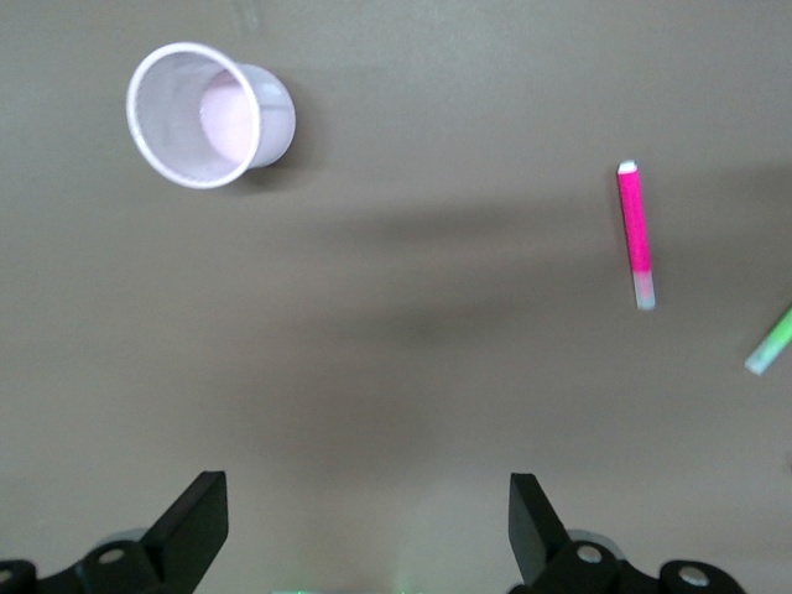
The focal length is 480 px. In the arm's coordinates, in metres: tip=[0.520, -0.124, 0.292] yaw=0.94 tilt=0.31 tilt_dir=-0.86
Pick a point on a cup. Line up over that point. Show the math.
Cup: at (210, 118)
Spot straight below the gripper: (411, 248)
Gap right in the picture ≈ -0.167 m
Gap up in the picture ≈ 0.113 m
Picture right, in the arm's axes = (cos(yaw), sin(yaw)) = (cos(0.94), sin(0.94)) = (0.590, 0.808)
Picture up, in the arm's axes = (-sin(yaw), cos(yaw)) = (-0.808, 0.590)
Move = gap right × picture right + gap up × picture up = -0.167 × (0.590, 0.808) + 0.113 × (-0.808, 0.590) = (-0.190, -0.068) m
Goal = tip + move = (0.520, -0.124) + (-0.190, -0.068) = (0.330, -0.192) m
Length of the move = √((-0.190)² + (-0.068)²) = 0.202 m
Lined up to begin with (within 0.02 m)? 0.202 ≥ 0.02, so no
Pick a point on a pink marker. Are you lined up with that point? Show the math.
Pink marker: at (628, 173)
Spot straight below the gripper: (411, 248)
Gap right in the picture ≈ 0.179 m
Gap up in the picture ≈ 0.067 m
Picture right, in the arm's axes = (cos(yaw), sin(yaw)) = (cos(0.94), sin(0.94)) = (0.590, 0.808)
Picture up, in the arm's axes = (-sin(yaw), cos(yaw)) = (-0.808, 0.590)
Move = gap right × picture right + gap up × picture up = 0.179 × (0.590, 0.808) + 0.067 × (-0.808, 0.590) = (0.051, 0.184) m
Goal = tip + move = (0.520, -0.124) + (0.051, 0.184) = (0.571, 0.060) m
Length of the move = √(0.051² + 0.184²) = 0.191 m
Lined up (within 0.02 m)? 0.191 ≥ 0.02, so no
